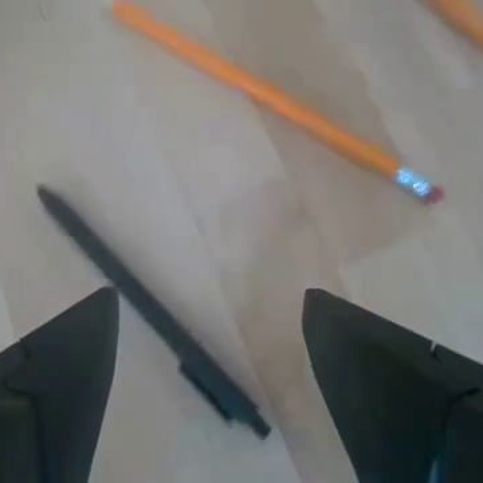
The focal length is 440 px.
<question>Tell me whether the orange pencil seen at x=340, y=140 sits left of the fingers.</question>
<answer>no</answer>
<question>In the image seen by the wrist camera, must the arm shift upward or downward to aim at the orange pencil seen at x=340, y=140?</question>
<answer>up</answer>
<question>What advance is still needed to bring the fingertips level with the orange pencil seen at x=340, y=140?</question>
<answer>10.4 centimetres</answer>
